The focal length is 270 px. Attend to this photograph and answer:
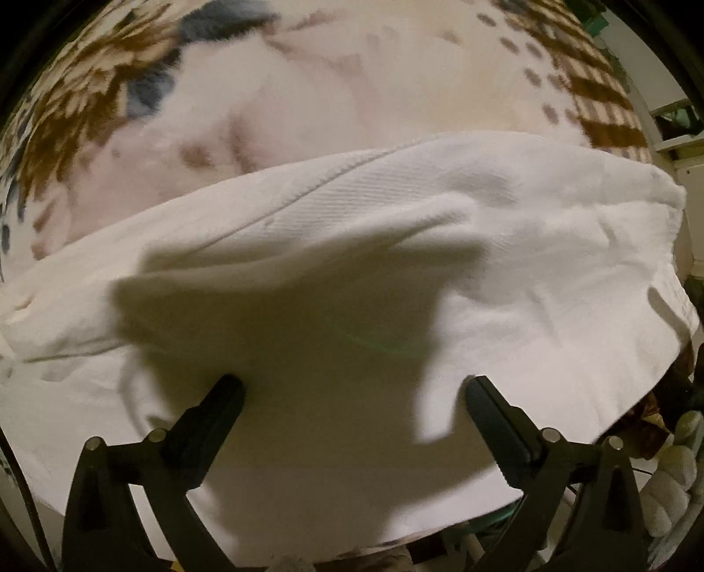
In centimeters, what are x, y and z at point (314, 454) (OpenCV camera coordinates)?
(-1.8, 6.3, 9.2)

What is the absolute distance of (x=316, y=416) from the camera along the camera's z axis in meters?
0.09

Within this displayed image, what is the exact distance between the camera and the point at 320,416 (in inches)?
3.58

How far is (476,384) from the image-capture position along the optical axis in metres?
0.10

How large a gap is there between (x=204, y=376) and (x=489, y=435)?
10.5 cm

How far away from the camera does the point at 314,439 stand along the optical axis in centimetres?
9.1

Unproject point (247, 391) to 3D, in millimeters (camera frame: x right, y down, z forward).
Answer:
(-40, 35, 86)

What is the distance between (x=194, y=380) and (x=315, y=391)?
4.6 centimetres

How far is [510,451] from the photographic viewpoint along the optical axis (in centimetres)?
6.4

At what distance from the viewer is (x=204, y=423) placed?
0.216 feet

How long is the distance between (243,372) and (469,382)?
8.7 cm

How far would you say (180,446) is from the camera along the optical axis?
54mm

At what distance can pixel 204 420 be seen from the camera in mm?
67

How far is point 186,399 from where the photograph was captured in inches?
3.19

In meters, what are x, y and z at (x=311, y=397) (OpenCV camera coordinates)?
(-0.017, 0.037, 0.090)
